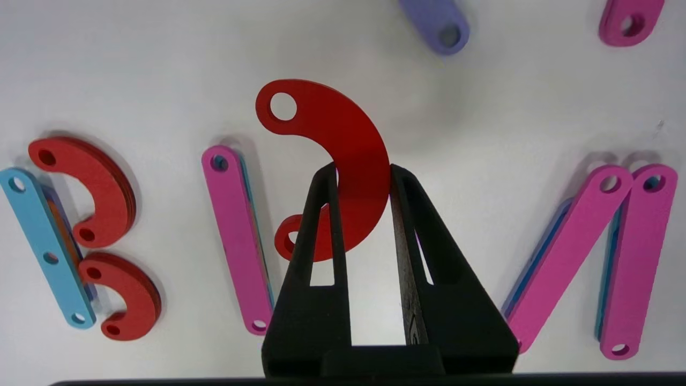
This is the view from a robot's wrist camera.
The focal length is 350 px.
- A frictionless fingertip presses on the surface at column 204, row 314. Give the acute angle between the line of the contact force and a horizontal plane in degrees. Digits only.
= 90
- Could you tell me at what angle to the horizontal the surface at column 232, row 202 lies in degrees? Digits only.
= 3
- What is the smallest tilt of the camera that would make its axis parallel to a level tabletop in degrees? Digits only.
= 66
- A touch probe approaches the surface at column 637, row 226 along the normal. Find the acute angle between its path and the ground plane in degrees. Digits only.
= 89
